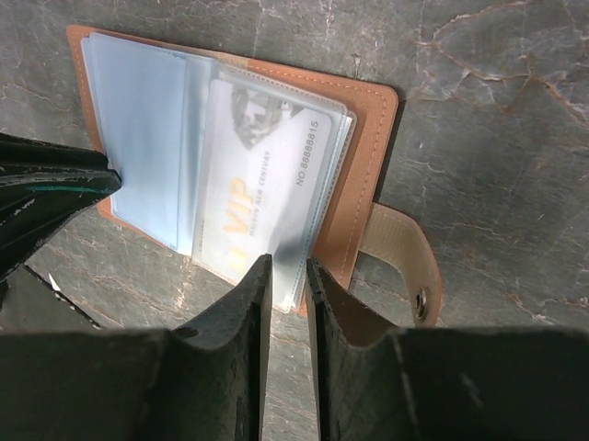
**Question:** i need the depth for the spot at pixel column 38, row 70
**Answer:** Around 20.5 cm

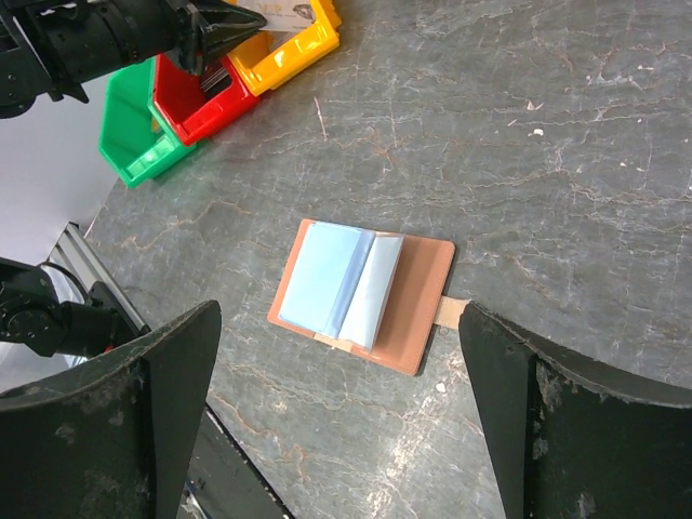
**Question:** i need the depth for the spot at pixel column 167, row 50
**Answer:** Around 42.3 cm

